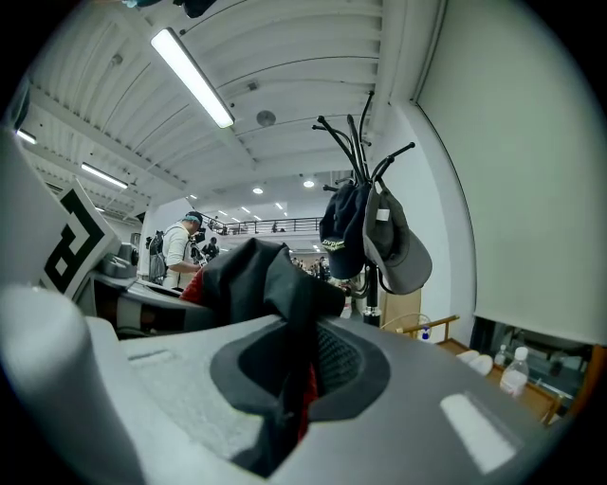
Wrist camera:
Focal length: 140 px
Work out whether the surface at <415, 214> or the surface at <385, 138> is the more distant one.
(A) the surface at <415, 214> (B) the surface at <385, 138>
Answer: B
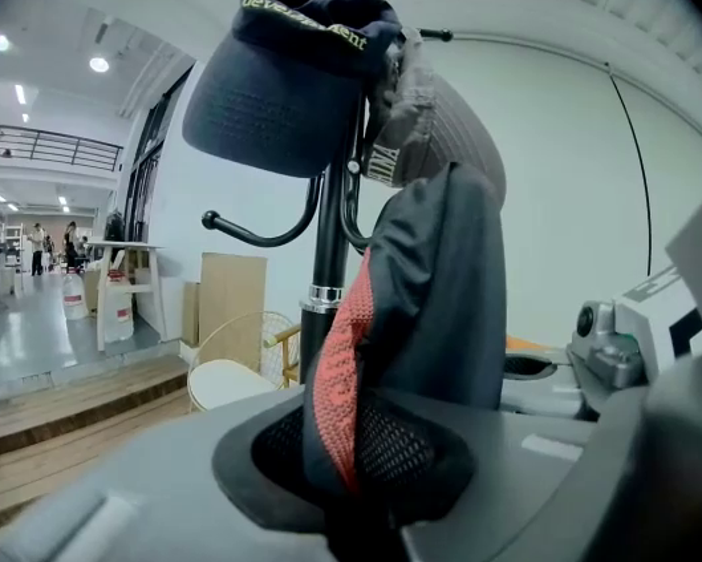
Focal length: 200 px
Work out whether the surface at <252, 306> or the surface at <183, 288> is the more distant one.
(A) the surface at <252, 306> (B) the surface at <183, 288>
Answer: B
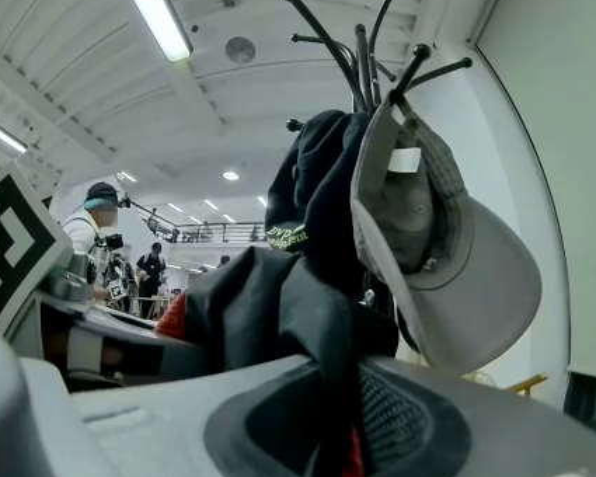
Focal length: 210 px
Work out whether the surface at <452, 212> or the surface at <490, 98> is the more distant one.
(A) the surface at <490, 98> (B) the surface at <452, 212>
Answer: A
